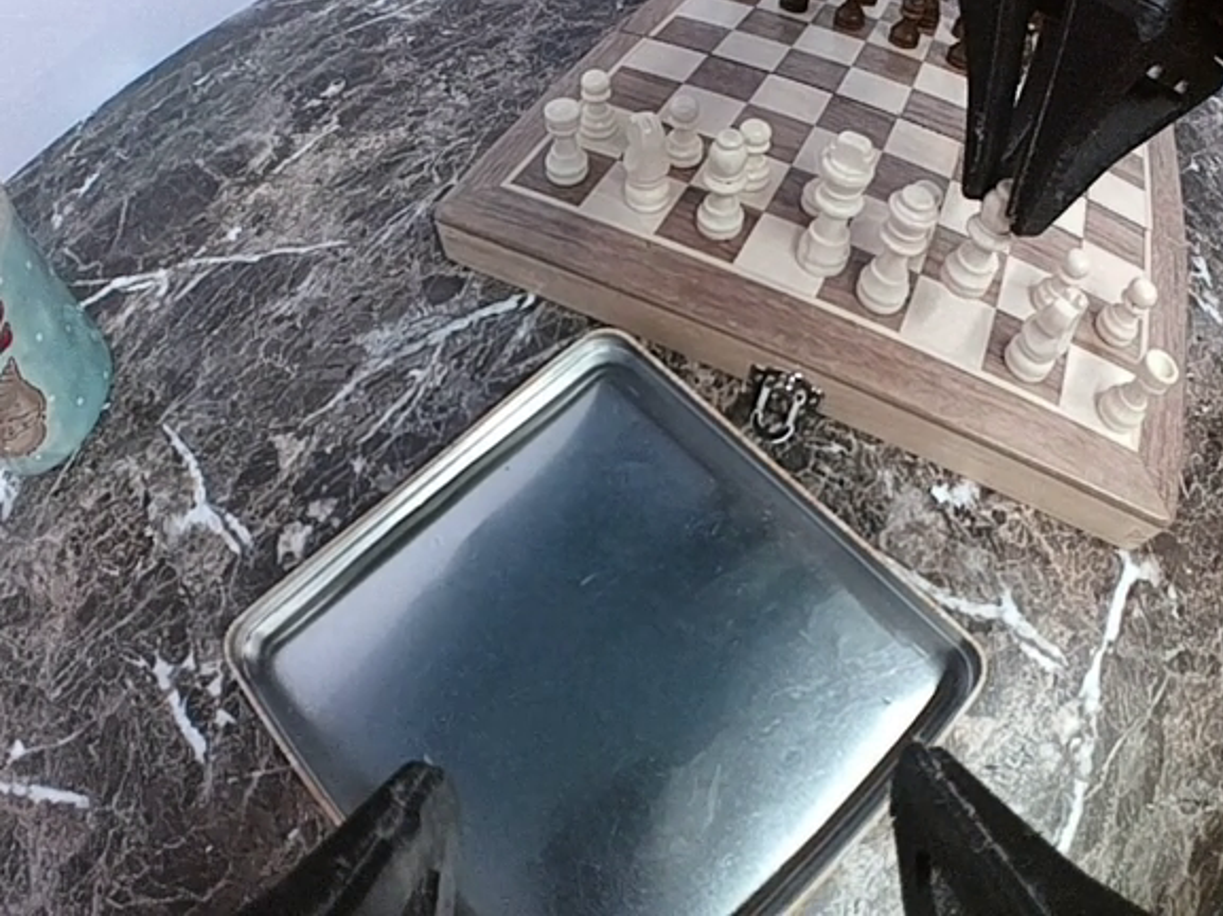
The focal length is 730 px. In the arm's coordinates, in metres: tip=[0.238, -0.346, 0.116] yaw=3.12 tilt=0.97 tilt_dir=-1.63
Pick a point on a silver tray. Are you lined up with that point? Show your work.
Silver tray: at (662, 673)
Spot straight below the gripper: (658, 804)
Error right in the image ≈ 0.001 m
Error up in the image ≈ 0.039 m
Image right, in the arm's axes = (cos(yaw), sin(yaw)) = (cos(3.12), sin(3.12)) = (-1.000, 0.022)
Image up, in the arm's axes = (-sin(yaw), cos(yaw)) = (-0.022, -1.000)
Move = error right × image right + error up × image up = 0.001 × (-1.000, 0.022) + 0.039 × (-0.022, -1.000) = (-0.002, -0.039) m
Target = tip + move = (0.238, -0.346) + (-0.002, -0.039) = (0.236, -0.385) m
Distance to move = √((-0.002)² + (-0.039)²) = 0.039 m
Lined up (within 0.02 m)? 0.039 ≥ 0.02, so no
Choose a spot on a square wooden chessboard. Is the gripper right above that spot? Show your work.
Square wooden chessboard: at (920, 376)
Spot straight below the gripper: (658, 804)
Error right in the image ≈ 0.084 m
Error up in the image ≈ 0.125 m
Image right, in the arm's axes = (cos(yaw), sin(yaw)) = (cos(3.12), sin(3.12)) = (-1.000, 0.022)
Image up, in the arm's axes = (-sin(yaw), cos(yaw)) = (-0.022, -1.000)
Move = error right × image right + error up × image up = 0.084 × (-1.000, 0.022) + 0.125 × (-0.022, -1.000) = (-0.087, -0.123) m
Target = tip + move = (0.238, -0.346) + (-0.087, -0.123) = (0.151, -0.469) m
Distance to move = √((-0.087)² + (-0.123)²) = 0.151 m
Lined up (within 0.02 m)? 0.151 ≥ 0.02, so no
